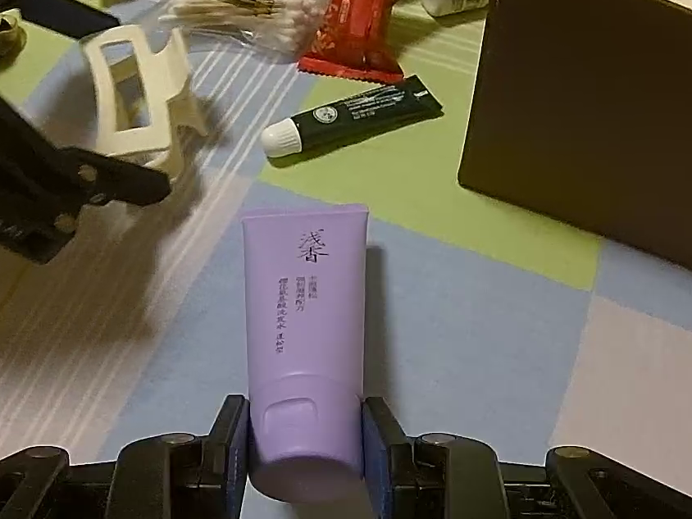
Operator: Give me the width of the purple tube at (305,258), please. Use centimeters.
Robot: roughly 2.8 cm
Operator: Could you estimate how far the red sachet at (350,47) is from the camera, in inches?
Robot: roughly 11.2 in
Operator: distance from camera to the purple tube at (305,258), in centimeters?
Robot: roughly 17.1 cm
